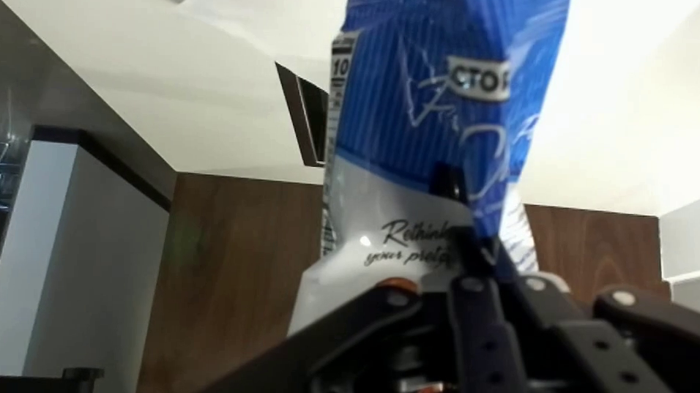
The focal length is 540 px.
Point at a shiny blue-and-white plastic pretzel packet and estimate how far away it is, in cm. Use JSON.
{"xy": [446, 45], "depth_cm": 13.0}
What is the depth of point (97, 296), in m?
3.253
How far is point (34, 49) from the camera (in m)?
2.244
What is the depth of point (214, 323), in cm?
80.2
